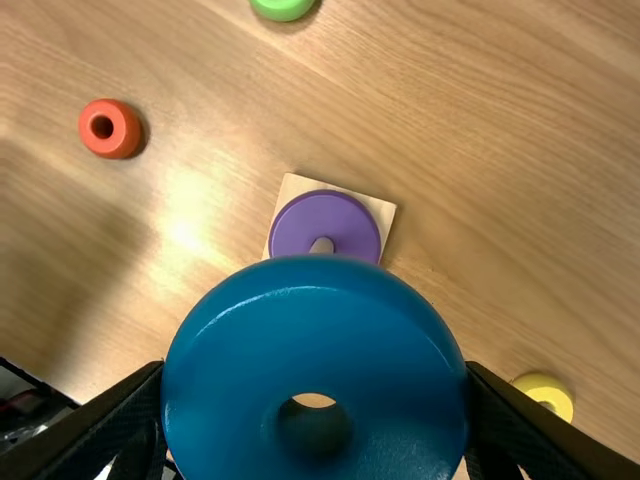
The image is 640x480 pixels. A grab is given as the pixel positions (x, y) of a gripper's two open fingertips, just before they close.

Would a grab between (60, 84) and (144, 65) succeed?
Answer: No

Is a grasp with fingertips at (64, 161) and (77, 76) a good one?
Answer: No

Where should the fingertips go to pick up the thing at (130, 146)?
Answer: [[110, 172], [123, 87]]

